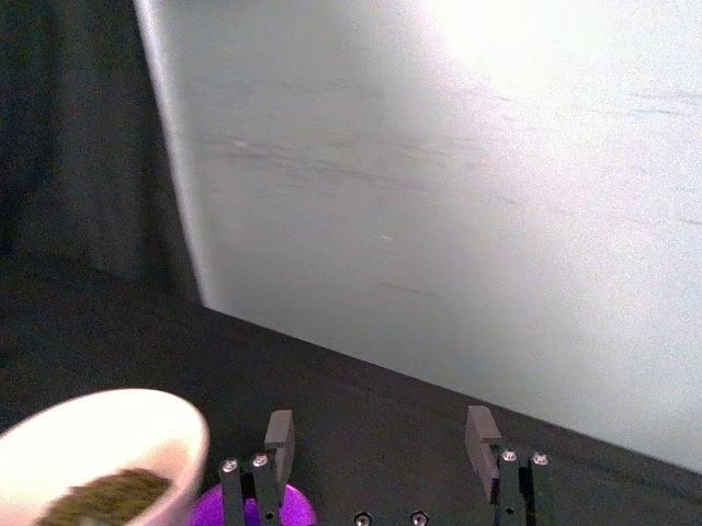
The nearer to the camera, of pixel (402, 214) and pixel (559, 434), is pixel (559, 434).
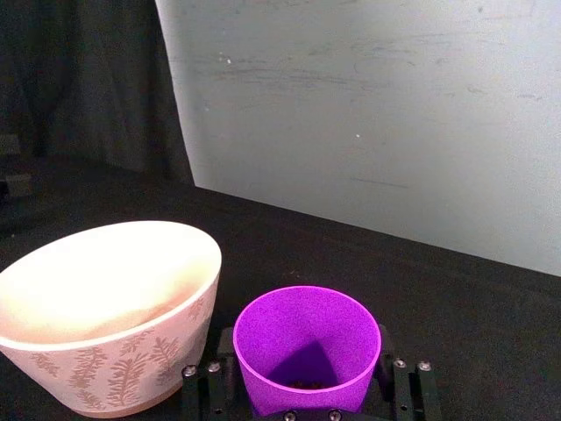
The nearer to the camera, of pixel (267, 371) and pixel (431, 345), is pixel (267, 371).
